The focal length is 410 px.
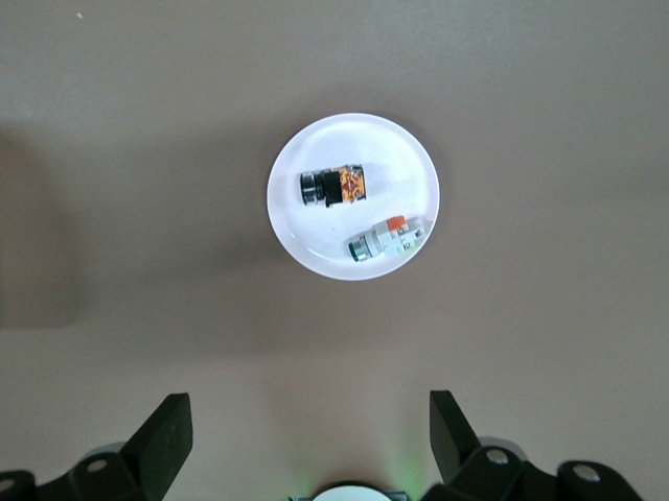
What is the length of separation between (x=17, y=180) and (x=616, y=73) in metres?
0.65

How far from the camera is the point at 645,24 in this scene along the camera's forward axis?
378 mm

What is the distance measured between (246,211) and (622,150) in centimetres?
41.1

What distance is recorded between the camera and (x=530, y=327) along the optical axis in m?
0.51

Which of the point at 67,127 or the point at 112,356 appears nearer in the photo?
the point at 67,127

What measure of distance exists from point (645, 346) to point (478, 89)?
40.2cm

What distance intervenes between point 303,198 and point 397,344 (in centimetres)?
23.5

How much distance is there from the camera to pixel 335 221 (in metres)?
0.46

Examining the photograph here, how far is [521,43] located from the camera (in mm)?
386

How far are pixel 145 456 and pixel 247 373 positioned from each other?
454mm

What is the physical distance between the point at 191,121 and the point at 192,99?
22 millimetres

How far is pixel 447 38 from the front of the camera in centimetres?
38.6

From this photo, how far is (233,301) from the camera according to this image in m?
0.51

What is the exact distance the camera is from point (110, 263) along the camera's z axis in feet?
1.61

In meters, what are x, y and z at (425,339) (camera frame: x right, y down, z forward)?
(0.115, 0.113, 0.522)

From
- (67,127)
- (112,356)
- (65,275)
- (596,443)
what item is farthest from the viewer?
(596,443)

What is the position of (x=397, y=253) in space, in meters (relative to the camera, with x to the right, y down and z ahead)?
(0.065, 0.001, 0.436)

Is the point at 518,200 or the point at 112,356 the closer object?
the point at 518,200

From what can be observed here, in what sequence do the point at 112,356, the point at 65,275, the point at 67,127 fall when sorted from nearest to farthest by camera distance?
the point at 67,127
the point at 65,275
the point at 112,356

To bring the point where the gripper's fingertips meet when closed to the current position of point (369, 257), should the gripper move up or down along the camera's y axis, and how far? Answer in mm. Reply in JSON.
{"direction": "up", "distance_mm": 54}

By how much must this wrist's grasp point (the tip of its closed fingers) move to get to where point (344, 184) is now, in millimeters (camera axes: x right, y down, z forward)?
(19, -130, 252)

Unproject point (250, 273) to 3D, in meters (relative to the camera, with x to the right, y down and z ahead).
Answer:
(-0.105, 0.027, 0.491)

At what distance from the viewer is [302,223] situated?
46.0 centimetres

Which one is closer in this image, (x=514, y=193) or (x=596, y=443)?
(x=514, y=193)

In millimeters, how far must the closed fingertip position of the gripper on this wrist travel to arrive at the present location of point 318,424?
463

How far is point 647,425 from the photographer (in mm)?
571

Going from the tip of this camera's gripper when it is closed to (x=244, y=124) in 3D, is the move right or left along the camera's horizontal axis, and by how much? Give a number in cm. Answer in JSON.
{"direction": "left", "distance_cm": 8.6}
